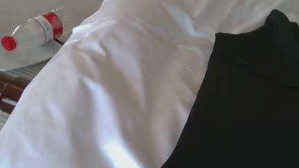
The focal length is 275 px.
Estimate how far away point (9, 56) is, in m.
0.622
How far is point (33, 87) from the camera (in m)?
0.332
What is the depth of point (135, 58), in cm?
40.4
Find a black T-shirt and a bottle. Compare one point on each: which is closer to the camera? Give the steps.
Black T-shirt: pixel (271, 135), depth ≈ 39.4 cm
Bottle: pixel (36, 30), depth ≈ 65.0 cm
Depths: 39.4 < 65.0
Closer to the camera: black T-shirt
